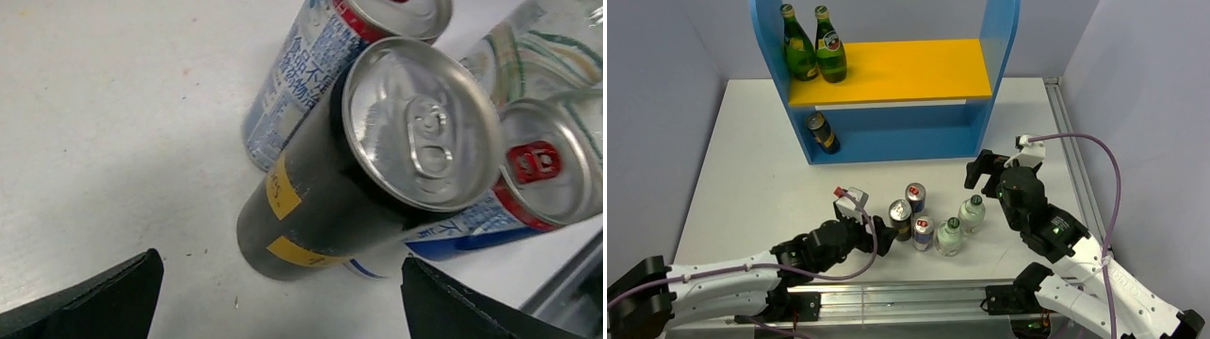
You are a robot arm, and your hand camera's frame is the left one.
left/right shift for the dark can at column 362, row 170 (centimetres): right: 2.3
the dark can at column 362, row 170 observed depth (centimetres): 11.3
